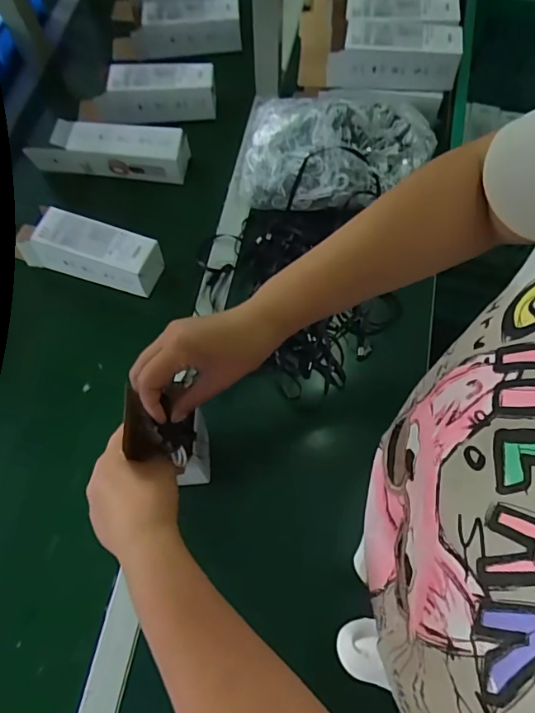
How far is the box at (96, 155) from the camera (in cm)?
77.5
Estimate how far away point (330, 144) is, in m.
0.69
